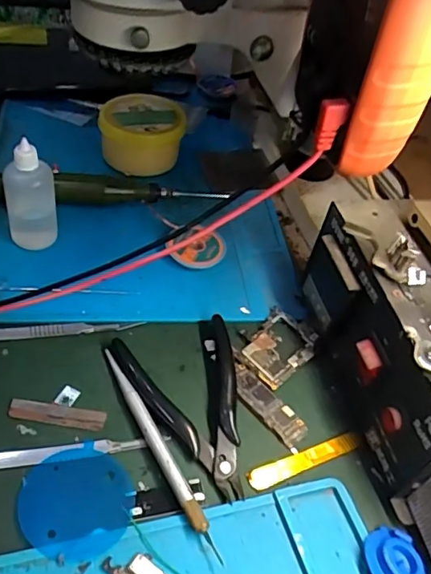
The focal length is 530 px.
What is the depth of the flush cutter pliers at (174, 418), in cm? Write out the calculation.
Opposite edges: (202, 323), (241, 499)
Real span across the view ≈ 11.1 cm
Apparent span = √((241 − 202)² + (499 − 323)²) = 180 px
Distance = focal length × real span / apparent span = 530 × 11.1 / 180 = 32.7 cm
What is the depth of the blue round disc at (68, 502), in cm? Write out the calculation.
Opposite edges: (85, 443), (85, 561)
Real span across the view ≈ 6.3 cm
Apparent span = 561 − 443 = 118 px
Distance = focal length × real span / apparent span = 530 × 6.3 / 118 = 28.3 cm
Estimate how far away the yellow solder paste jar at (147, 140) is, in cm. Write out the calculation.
Opposite edges: (97, 125), (187, 125)
Real span across the view ≈ 8.1 cm
Apparent span = 187 − 97 = 90 px
Distance = focal length × real span / apparent span = 530 × 8.1 / 90 = 47.7 cm
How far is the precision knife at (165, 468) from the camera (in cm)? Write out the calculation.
Opposite edges: (104, 348), (223, 565)
Real span across the view ≈ 14.3 cm
Apparent span = √((223 − 104)² + (565 − 348)²) = 247 px
Distance = focal length × real span / apparent span = 530 × 14.3 / 247 = 30.7 cm
